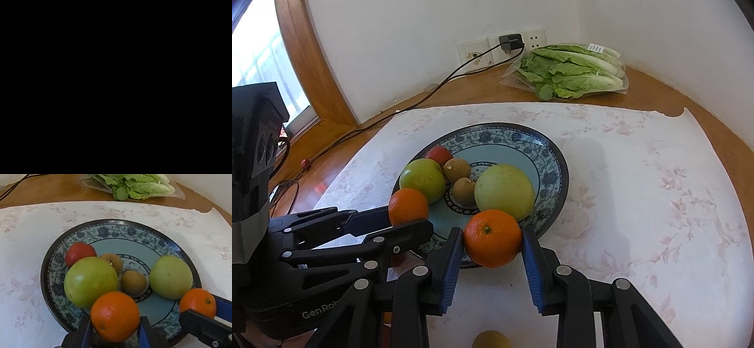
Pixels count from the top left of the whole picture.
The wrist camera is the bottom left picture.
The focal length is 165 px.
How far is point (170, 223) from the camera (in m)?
0.281
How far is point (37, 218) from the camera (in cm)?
23.6
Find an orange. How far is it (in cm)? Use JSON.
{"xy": [115, 316], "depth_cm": 10.3}
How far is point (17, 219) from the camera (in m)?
0.229
